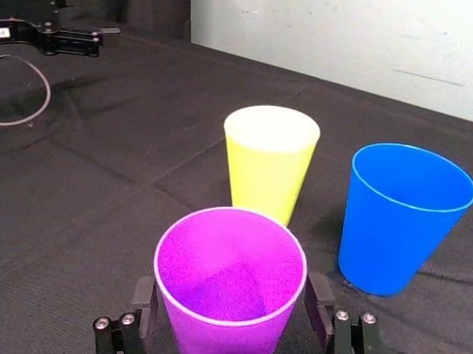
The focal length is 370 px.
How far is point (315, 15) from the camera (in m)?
0.774
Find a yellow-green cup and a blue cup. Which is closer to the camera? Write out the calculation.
Yellow-green cup: at (270, 159), depth ≈ 22.5 cm
Blue cup: at (406, 214), depth ≈ 18.3 cm
Comparison: 18.3 < 22.5
Closer: blue cup
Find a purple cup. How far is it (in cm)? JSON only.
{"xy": [231, 287], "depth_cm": 20.5}
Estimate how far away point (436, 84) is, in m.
0.668
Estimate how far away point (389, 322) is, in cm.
21.8
